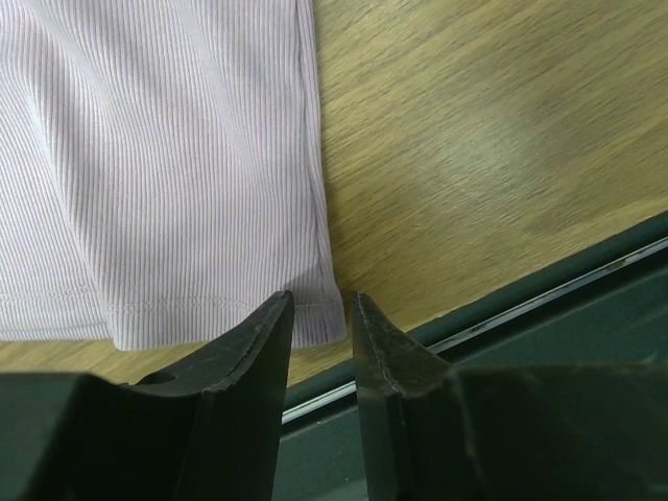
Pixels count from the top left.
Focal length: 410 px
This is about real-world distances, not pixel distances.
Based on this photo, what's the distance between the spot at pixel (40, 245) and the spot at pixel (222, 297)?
7.5 cm.

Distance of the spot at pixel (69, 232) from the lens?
15.7 cm.

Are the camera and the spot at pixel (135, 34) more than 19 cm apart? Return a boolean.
False

